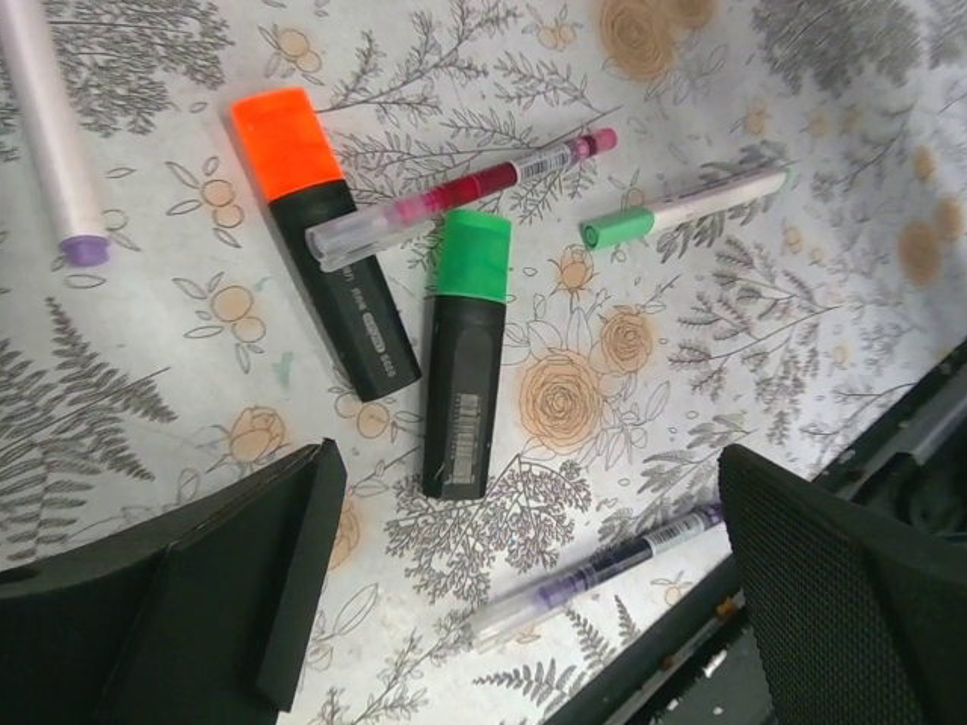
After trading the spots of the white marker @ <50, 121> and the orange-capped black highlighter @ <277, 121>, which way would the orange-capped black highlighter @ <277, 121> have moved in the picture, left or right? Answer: Left.
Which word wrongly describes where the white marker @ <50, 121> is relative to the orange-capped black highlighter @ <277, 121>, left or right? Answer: Right.
